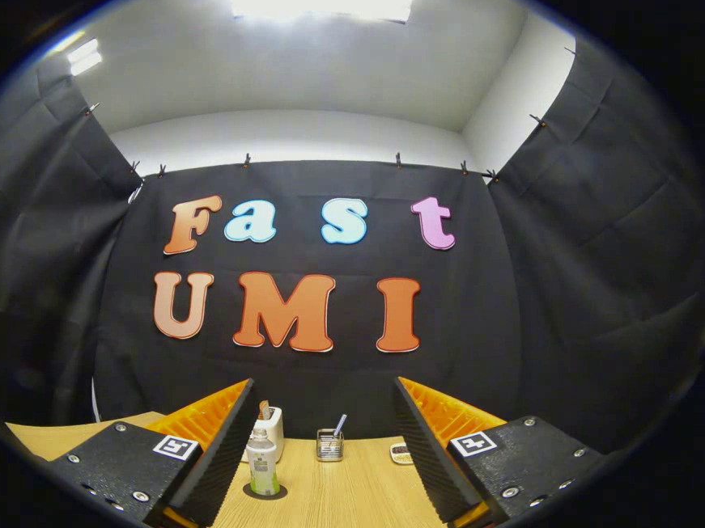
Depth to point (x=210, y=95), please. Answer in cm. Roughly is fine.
170 cm.
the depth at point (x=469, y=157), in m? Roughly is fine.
1.98 m.
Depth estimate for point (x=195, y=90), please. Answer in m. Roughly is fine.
1.60 m.
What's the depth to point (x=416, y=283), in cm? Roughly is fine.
95 cm.
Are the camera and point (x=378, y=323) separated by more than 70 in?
No.
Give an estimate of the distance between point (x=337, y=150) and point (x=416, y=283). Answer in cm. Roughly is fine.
136 cm.
